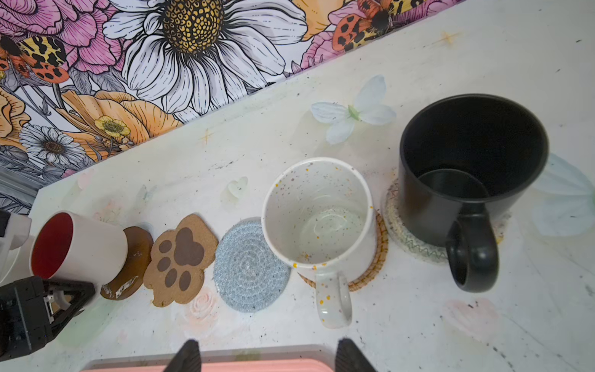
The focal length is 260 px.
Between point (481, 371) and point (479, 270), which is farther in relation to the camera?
point (481, 371)

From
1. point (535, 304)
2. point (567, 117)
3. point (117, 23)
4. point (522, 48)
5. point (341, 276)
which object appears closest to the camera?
point (341, 276)

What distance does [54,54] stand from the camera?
0.380 m

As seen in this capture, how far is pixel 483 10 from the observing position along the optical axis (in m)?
0.378

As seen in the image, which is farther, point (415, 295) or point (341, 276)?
point (415, 295)

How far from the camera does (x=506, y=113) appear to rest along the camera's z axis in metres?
0.200

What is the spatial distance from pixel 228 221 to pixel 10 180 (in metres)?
0.666

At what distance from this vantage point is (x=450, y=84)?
0.342 metres

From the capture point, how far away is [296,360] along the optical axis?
235 mm

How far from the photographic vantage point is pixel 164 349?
0.292m

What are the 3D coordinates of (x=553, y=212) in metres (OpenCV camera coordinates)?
(0.218, 0.022, 0.249)

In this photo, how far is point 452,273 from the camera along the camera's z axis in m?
0.222

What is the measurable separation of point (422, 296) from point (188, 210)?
0.325m

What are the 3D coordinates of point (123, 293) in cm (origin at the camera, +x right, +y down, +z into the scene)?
(-25.6, 14.8, 33.8)

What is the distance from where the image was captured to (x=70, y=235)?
0.311 meters

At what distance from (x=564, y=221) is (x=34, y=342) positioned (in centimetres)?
48.4

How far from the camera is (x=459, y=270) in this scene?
0.221 metres

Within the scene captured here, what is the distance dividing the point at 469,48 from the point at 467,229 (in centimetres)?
27.2

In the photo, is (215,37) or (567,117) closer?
(567,117)

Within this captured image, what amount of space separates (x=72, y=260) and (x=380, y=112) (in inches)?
16.47

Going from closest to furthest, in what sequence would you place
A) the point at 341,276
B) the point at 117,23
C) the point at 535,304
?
1. the point at 341,276
2. the point at 535,304
3. the point at 117,23

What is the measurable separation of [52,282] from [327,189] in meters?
0.323

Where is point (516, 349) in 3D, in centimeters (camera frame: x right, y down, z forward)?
(16.8, 11.9, 21.1)
